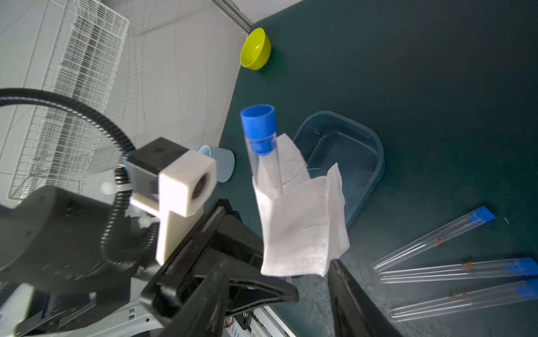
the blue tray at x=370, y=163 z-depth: 32.6 centimeters
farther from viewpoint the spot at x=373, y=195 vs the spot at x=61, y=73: the spot at x=61, y=73
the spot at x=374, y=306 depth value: 6.6 centimeters
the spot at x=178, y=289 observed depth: 12.9 centimeters
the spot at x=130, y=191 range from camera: 14.3 centimeters
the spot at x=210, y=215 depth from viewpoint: 16.4 centimeters
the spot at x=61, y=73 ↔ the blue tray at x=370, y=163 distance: 67.3 centimeters
